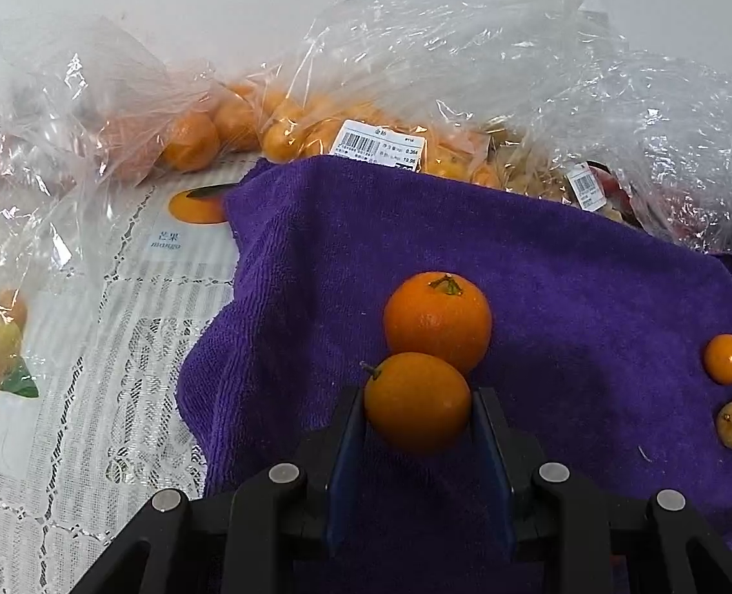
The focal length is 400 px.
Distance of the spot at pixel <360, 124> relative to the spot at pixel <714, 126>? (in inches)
11.4
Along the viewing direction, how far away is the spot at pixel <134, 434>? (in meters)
0.125
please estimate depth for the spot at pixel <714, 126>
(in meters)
0.208
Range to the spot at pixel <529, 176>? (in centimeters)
25.3
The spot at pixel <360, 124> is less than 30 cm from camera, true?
Yes.
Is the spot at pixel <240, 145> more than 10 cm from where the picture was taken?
Yes.
